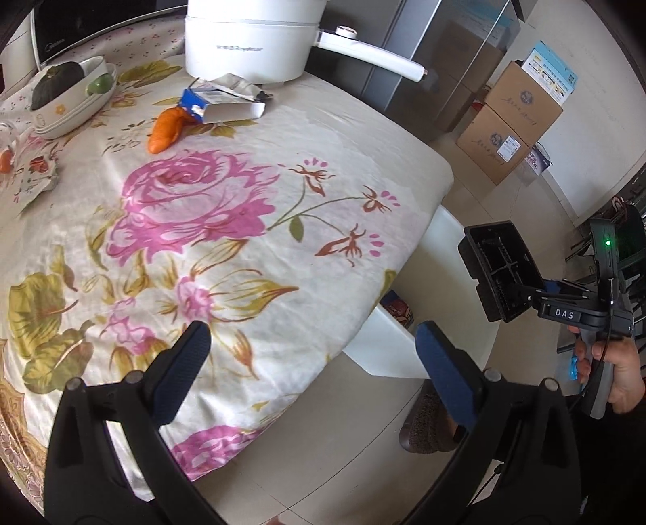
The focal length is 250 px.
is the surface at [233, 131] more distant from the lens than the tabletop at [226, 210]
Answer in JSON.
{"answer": true}
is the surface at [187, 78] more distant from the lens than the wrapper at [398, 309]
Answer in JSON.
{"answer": false}
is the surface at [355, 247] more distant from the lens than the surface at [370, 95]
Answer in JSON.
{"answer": false}
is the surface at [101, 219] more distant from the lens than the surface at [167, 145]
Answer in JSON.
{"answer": false}
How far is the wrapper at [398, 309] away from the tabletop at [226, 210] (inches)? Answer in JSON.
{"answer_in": 16}
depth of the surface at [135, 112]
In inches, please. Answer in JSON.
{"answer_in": 10}
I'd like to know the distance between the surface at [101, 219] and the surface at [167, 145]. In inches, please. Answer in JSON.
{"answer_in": 4}
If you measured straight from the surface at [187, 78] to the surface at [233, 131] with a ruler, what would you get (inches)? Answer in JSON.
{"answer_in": 8}
